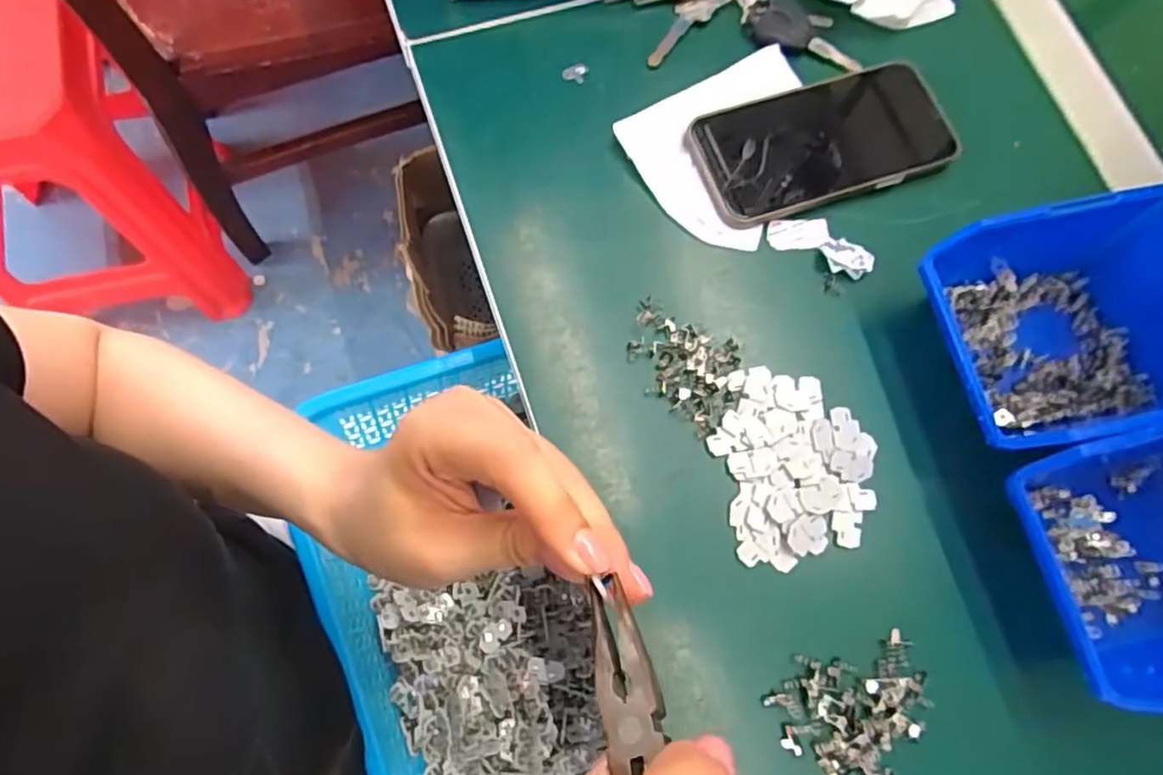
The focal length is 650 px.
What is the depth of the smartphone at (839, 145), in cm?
41.0
